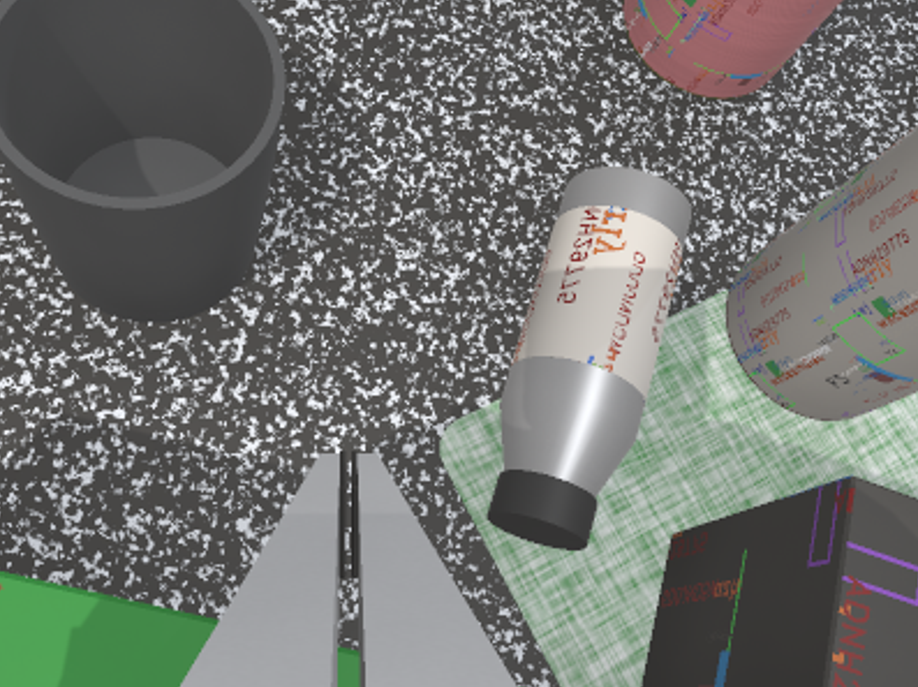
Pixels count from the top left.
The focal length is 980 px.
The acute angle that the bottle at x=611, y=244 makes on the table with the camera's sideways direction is 73 deg.
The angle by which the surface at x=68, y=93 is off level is 87 deg.
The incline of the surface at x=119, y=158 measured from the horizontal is 1 deg.
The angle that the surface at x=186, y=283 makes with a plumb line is 3 deg.
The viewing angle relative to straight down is 23 deg.
